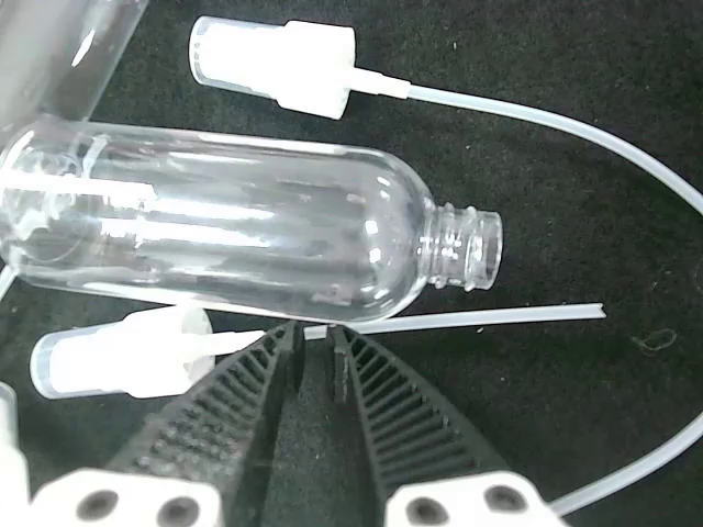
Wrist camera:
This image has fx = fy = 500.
<question>What's the 3D distance the spot at pixel (209, 30) to the spot at pixel (667, 301), in inches? Tell me briefly.</question>
<answer>~6.1 in</answer>
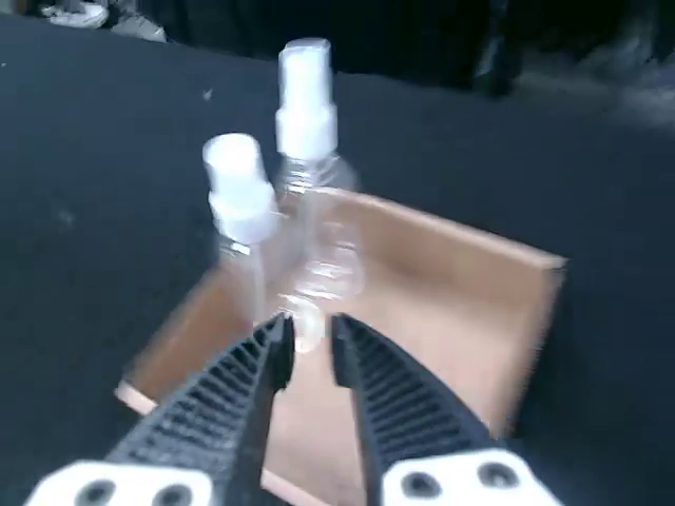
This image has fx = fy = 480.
<question>What's the 3D distance the spot at pixel (503, 149) to the spot at pixel (79, 153), in inches? Tell me briefly.</question>
<answer>~12.3 in</answer>
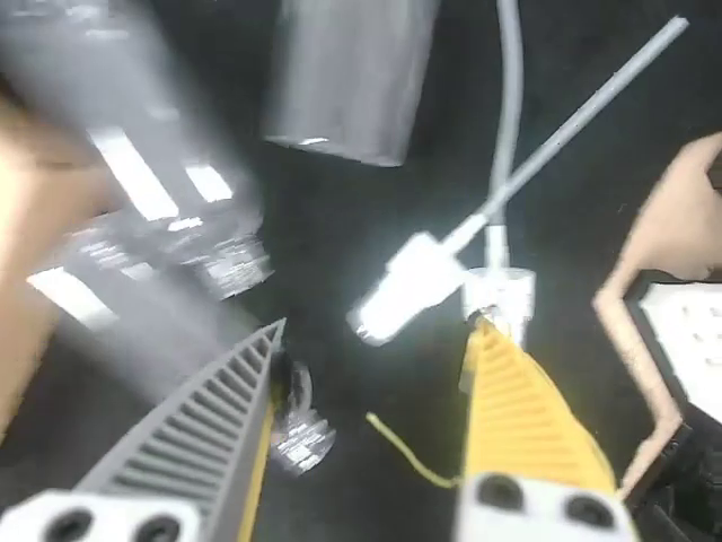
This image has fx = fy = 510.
<question>What's the 3D distance the spot at pixel (276, 304) to the spot at pixel (518, 40), in inches? Tell me briefly.</question>
<answer>~5.3 in</answer>
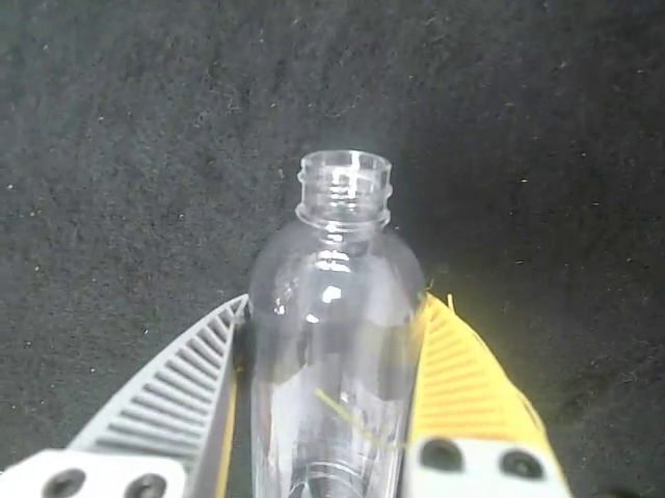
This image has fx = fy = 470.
<question>What's the 3D distance the spot at pixel (126, 240) to the spot at pixel (440, 325), in inches? Tell me briefly.</question>
<answer>~4.7 in</answer>
